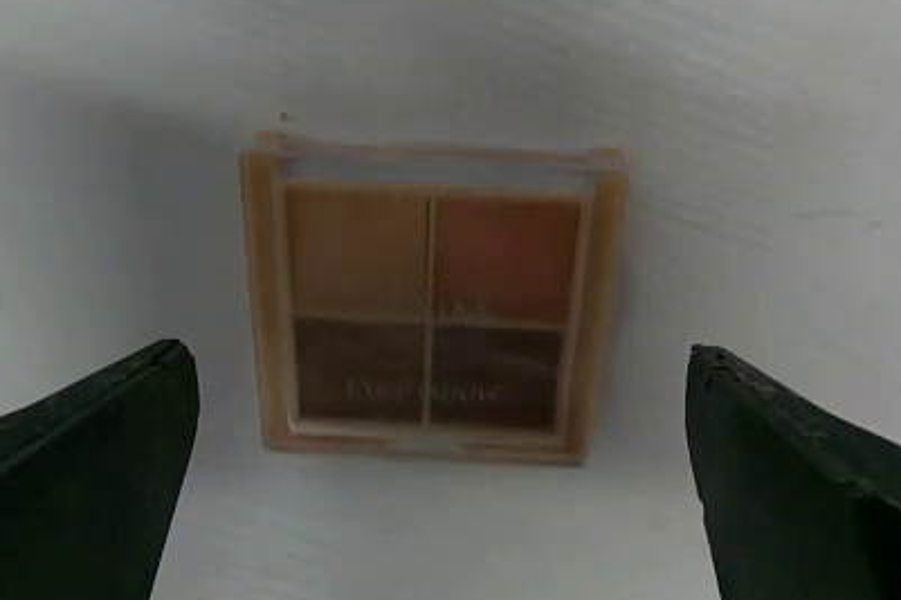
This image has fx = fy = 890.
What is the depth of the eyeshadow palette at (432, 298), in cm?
16.9
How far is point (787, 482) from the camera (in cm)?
10.0
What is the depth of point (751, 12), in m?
0.148
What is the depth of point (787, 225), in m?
0.168
